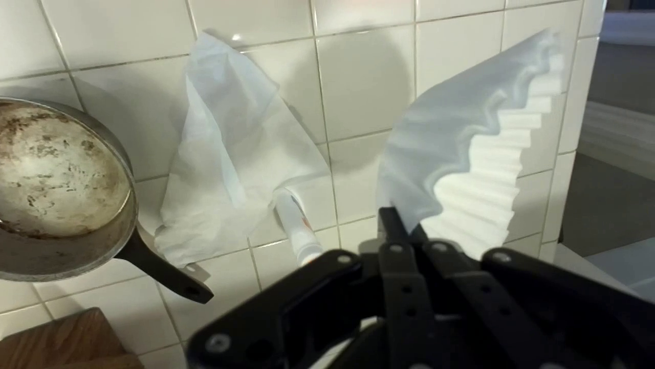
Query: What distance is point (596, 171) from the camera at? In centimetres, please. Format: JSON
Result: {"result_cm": 213.0}
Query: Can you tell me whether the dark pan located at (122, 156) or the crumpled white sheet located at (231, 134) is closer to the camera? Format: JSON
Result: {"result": "dark pan"}
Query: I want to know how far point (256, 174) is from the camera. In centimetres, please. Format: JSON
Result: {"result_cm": 41.1}
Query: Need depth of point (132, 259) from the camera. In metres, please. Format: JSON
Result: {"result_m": 0.361}
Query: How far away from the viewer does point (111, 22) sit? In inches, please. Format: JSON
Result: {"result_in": 12.7}
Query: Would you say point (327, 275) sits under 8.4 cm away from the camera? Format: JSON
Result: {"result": false}
